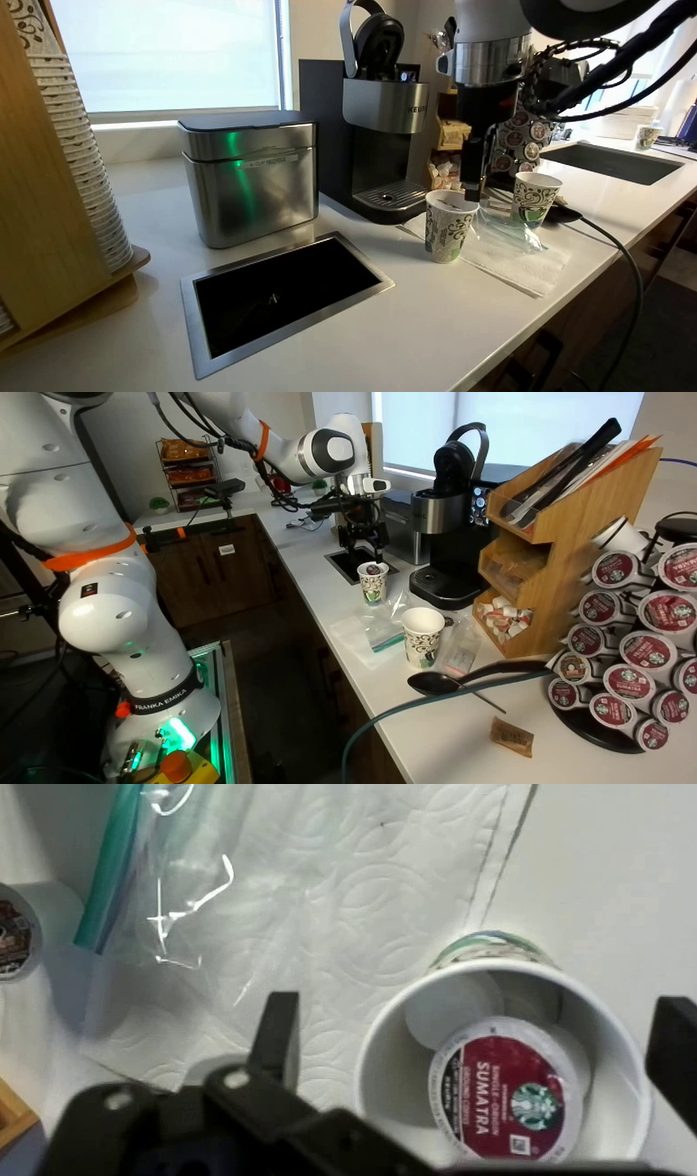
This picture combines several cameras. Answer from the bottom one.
What depth does the camera see the spot at (675, 952) at?
roughly 293 mm
The spot at (487, 882) and the pod at (507, 1094): distance?
roughly 120 mm
How far do you reckon the spot at (195, 925) is from the spot at (558, 1112)?
roughly 203 mm
Checking: how far is the spot at (149, 917) from my camera right now?
roughly 334 mm
Find which of the pod at (507, 1094) and the spot at (487, 882) lies farther from the camera.
the spot at (487, 882)
Hey, which is nearer the camera, the spot at (328, 1158) or the spot at (543, 822)?
the spot at (328, 1158)
